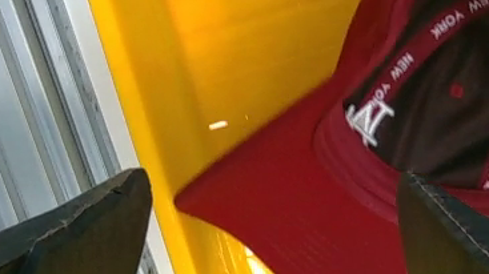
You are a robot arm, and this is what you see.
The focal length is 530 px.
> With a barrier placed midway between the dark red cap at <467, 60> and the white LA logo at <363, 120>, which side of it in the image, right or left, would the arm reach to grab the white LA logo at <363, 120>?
Left.
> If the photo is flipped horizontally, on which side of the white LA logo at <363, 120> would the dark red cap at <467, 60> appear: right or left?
Left.
